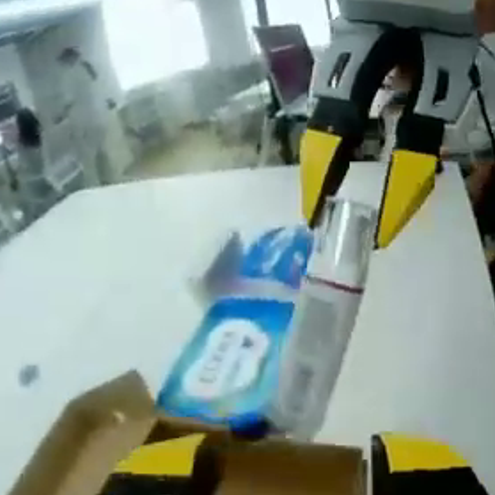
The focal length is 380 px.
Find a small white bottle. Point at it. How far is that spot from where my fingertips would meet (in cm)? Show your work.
Where the fingertips would meet: at (285, 416), depth ≈ 12.4 cm
Small white bottle: at (332, 291), depth ≈ 17.0 cm
Forward = object depth - fingertip depth = 17.0 - 12.4 = 4.6 cm
Right of the fingertips ≈ 2.1 cm
Down from the fingertips ≈ -4.1 cm
Straight-line distance = √(forward² + right² + down²) = √(4.6² + 2.1² + (-4.1)²) = 6.5 cm
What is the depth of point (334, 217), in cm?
17.4
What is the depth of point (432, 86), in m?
0.165
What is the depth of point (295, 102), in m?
0.946
